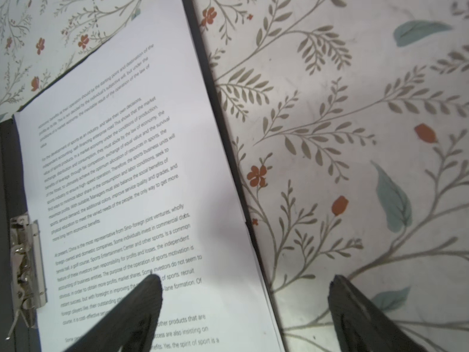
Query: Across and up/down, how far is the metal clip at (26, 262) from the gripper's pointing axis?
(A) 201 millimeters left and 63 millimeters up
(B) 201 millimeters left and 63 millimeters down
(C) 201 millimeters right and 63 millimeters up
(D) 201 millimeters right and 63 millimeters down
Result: (B)
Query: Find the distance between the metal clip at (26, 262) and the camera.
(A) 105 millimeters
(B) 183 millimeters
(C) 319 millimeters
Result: (B)
